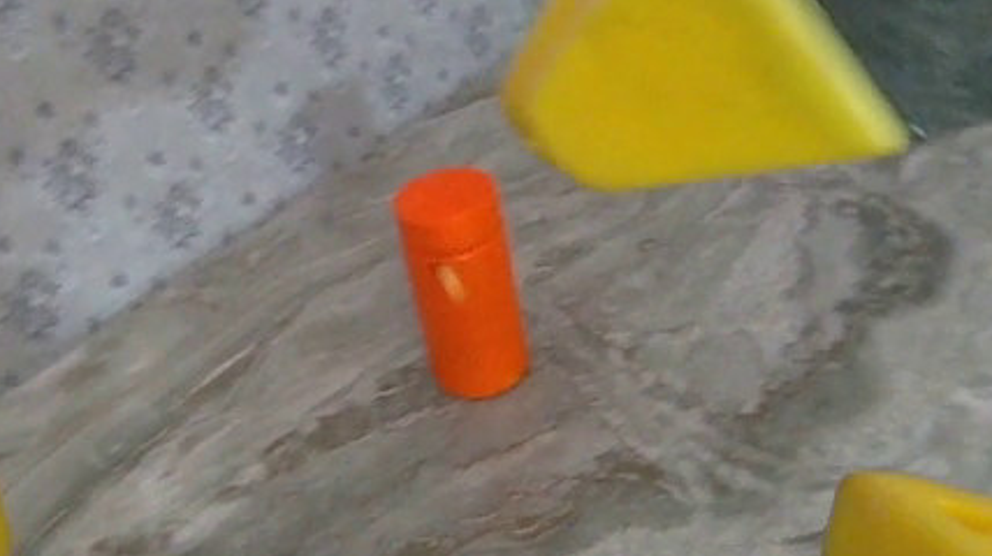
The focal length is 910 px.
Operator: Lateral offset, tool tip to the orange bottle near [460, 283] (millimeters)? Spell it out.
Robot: twenty-three millimetres right
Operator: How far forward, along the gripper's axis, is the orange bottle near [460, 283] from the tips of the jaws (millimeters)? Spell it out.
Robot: three hundred one millimetres
